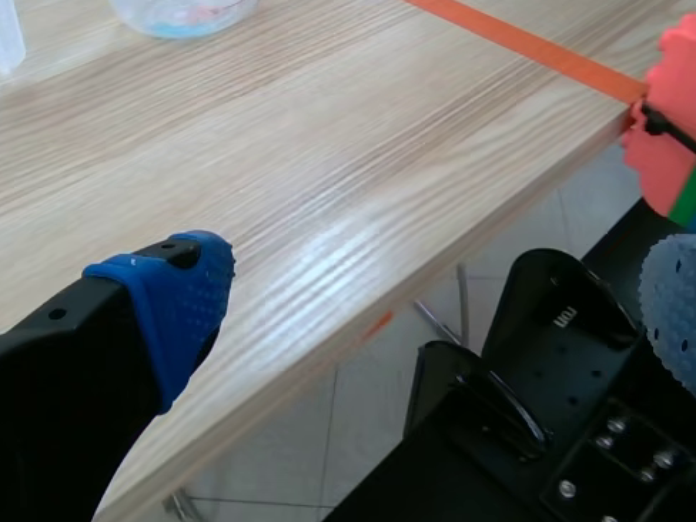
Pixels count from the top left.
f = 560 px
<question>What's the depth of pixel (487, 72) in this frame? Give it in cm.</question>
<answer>Depth: 25.7 centimeters.</answer>
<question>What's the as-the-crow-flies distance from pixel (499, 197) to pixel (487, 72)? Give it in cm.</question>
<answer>About 8.6 centimeters.</answer>
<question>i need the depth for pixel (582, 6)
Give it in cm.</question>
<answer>About 29.7 centimeters from the camera.</answer>
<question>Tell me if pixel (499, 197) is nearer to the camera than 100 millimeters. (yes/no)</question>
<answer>No.</answer>
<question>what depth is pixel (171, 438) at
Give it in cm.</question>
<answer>Close to 14.9 centimeters.</answer>
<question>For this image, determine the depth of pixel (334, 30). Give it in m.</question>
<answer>That's 0.288 meters.</answer>
